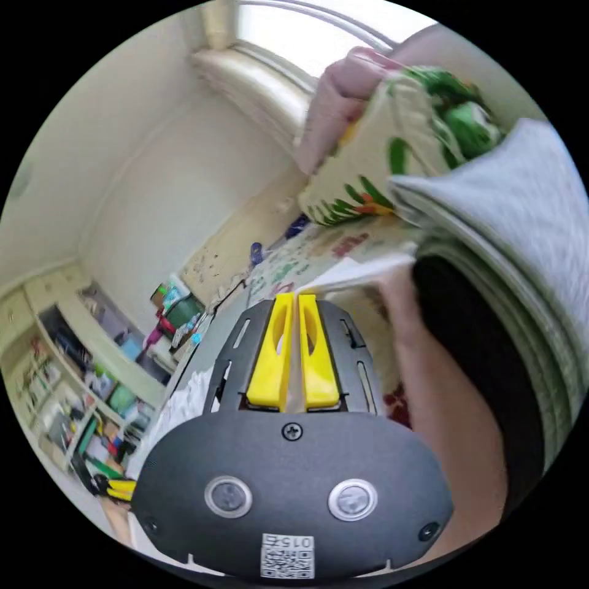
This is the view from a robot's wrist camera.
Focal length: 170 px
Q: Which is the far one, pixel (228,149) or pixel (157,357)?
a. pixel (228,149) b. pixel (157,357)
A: b. pixel (157,357)
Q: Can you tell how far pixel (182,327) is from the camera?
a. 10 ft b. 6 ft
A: b. 6 ft
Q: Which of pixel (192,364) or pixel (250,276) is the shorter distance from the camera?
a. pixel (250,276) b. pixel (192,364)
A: b. pixel (192,364)
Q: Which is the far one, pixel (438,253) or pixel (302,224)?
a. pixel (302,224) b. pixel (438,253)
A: a. pixel (302,224)
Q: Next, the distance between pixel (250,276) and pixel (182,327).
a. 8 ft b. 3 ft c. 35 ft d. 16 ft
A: b. 3 ft
